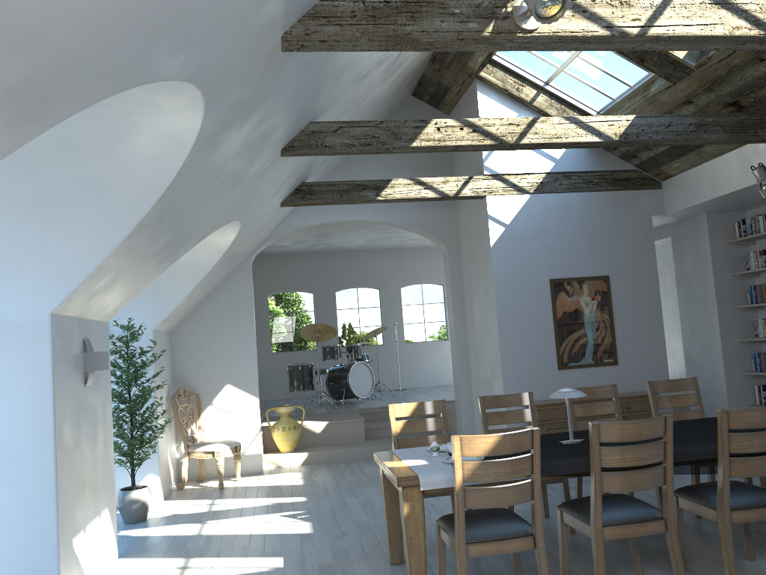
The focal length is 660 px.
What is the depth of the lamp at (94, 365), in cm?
454.4
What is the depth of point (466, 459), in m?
4.049
